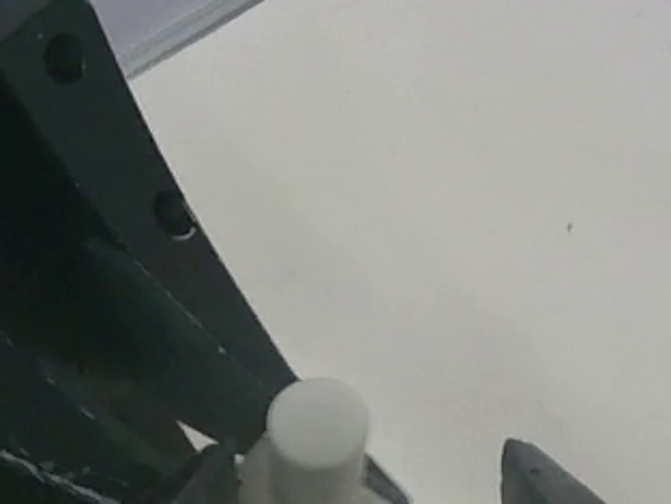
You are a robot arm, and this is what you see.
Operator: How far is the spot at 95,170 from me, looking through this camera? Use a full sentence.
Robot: The spot at 95,170 appears at a camera distance of 15.1 cm.
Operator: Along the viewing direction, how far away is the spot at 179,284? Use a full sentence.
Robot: Relative to the camera, the spot at 179,284 sits at a depth of 16.0 cm.
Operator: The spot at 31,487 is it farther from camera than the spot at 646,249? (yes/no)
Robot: no
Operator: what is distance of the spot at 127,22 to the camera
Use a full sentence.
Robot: The spot at 127,22 lies at roughly 68.0 cm from the camera.
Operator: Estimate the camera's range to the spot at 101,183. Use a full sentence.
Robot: From the lens, the spot at 101,183 is about 15.2 cm away.
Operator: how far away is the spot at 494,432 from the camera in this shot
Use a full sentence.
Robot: The photo places the spot at 494,432 at a depth of 47.5 cm.
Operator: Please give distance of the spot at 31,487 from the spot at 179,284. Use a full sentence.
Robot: Measured point to point, the spot at 31,487 and the spot at 179,284 are 4.7 cm apart.
